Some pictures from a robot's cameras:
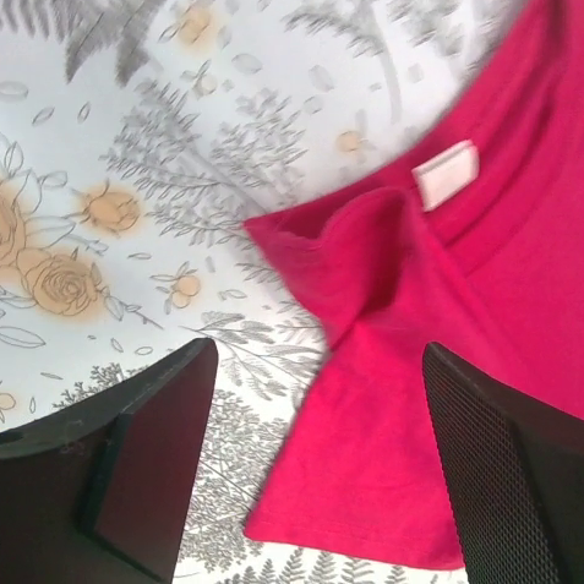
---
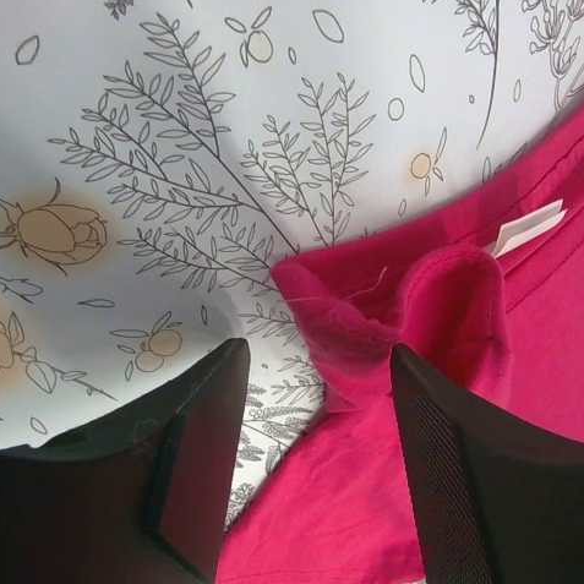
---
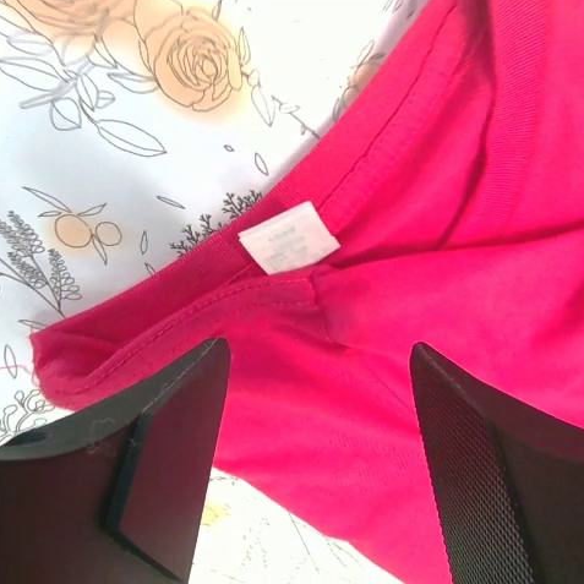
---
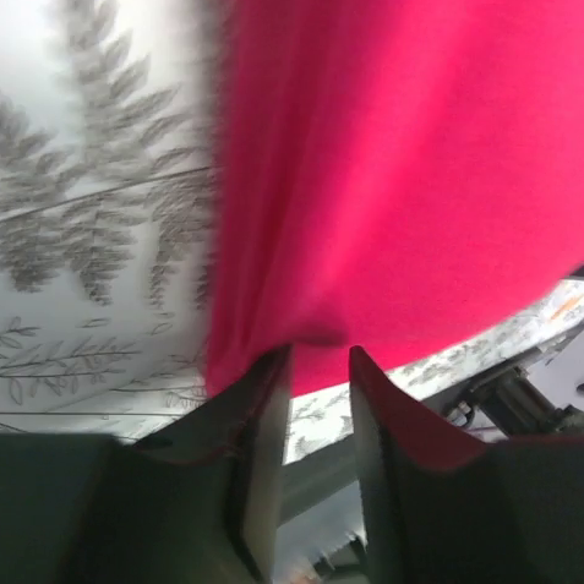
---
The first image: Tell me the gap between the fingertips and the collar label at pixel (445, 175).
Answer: Roughly 10.8 centimeters.
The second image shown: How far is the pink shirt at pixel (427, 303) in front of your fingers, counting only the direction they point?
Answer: About 1.7 centimeters.
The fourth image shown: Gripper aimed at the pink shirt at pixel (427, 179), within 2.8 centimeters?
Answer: no
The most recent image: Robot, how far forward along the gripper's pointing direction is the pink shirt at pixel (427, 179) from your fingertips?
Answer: About 1.6 centimeters.
